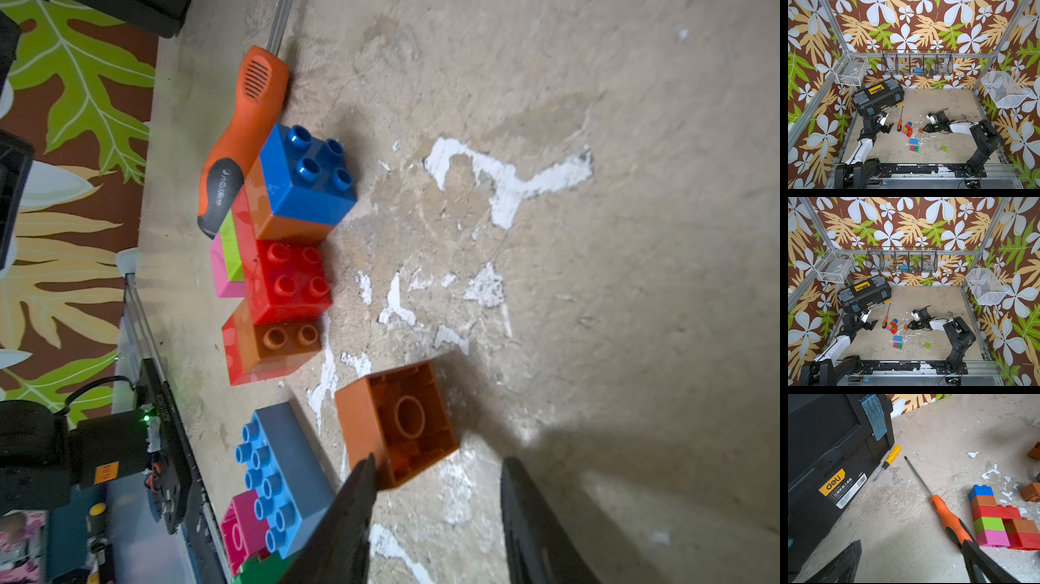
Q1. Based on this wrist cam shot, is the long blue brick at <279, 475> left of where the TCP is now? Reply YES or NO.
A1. YES

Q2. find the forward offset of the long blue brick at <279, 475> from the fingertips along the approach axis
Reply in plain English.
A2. Only counting the approach direction, the long blue brick at <279, 475> is forward of the fingertip plane by 1.8 inches.

